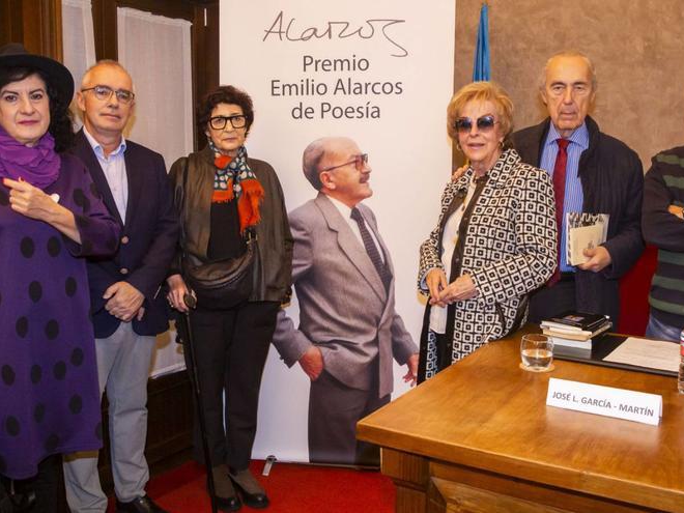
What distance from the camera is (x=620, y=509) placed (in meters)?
1.34

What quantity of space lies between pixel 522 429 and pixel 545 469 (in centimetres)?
17

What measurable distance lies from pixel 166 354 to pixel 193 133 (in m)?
1.21

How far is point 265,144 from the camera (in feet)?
10.9

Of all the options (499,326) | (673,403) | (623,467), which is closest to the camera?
(623,467)

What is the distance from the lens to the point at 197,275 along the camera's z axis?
9.36 ft

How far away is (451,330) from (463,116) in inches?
29.4

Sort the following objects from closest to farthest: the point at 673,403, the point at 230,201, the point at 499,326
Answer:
the point at 673,403
the point at 499,326
the point at 230,201

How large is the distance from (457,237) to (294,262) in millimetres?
1080

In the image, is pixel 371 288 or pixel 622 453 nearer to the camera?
pixel 622 453

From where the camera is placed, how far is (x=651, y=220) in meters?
2.43

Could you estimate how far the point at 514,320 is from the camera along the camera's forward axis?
7.70 ft

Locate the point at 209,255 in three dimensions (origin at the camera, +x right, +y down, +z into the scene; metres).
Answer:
(-0.55, 0.00, 2.93)

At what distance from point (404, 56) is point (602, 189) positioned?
109cm

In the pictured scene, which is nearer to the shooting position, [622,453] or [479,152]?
[622,453]

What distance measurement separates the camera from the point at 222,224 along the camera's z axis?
2926 millimetres

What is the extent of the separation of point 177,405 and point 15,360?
168 cm

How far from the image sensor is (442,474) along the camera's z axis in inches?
60.6

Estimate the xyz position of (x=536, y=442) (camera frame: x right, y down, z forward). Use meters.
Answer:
(0.39, 0.37, 1.40)

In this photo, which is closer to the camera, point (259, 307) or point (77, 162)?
point (77, 162)

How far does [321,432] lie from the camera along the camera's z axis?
3.35 meters

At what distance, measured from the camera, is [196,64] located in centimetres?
379

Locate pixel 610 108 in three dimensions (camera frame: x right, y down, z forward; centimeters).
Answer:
(144, -79, 371)
